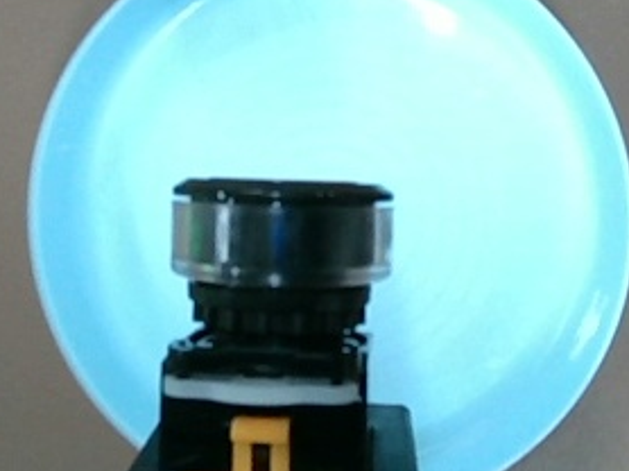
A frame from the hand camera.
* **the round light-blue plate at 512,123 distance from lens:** 27.0 cm
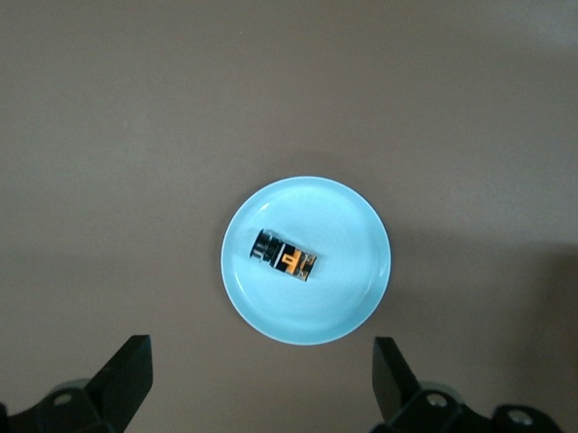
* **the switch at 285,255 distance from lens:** 39.6 cm
